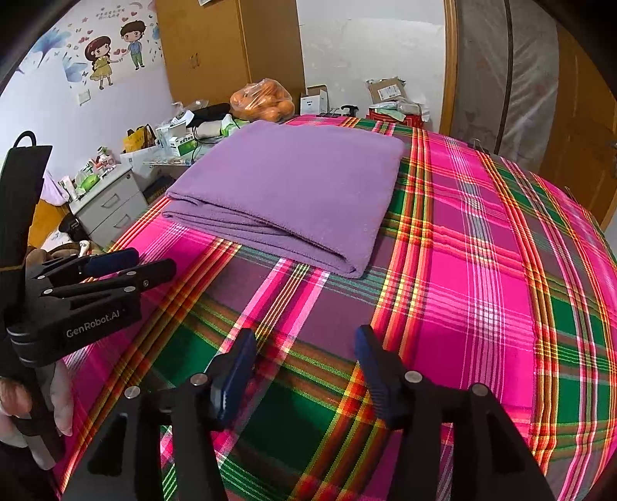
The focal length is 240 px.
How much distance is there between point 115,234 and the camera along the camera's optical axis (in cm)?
93.8

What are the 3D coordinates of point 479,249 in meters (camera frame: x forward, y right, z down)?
(0.159, 0.145, -0.018)

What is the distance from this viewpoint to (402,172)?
0.801ft

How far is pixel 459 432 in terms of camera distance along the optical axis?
0.05 metres

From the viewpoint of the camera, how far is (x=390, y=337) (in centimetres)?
12.4

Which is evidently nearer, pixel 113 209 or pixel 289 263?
pixel 289 263

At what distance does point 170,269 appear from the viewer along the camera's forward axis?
0.535 ft

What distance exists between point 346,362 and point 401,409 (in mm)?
56

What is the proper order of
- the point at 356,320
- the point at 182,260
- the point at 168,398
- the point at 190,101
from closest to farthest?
1. the point at 168,398
2. the point at 356,320
3. the point at 182,260
4. the point at 190,101

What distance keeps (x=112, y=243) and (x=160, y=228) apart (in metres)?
0.08

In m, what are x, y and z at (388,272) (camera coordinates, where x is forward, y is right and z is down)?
(0.154, 0.056, 0.001)

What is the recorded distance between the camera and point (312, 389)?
110mm

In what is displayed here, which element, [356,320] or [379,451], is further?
[356,320]

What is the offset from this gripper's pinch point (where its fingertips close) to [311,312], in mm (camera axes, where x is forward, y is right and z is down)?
(11, 2, -11)

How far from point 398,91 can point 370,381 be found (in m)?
1.46

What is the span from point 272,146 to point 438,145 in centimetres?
28.9

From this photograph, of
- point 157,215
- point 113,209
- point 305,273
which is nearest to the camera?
point 305,273

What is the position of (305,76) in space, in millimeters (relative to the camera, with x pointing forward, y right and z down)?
(1263, -5, -1376)

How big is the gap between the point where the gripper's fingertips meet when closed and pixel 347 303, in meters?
0.03

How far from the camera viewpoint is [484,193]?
21.5cm

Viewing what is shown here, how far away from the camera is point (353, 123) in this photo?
40.0 centimetres

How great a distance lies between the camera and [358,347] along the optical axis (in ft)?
0.36

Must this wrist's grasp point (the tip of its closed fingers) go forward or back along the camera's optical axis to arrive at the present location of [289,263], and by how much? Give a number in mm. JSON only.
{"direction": "forward", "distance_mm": 39}

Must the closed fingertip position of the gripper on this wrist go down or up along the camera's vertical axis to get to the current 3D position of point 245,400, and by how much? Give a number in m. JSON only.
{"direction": "down", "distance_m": 0.032}

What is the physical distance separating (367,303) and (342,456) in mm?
90

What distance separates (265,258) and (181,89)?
1.78m

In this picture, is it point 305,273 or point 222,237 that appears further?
point 222,237
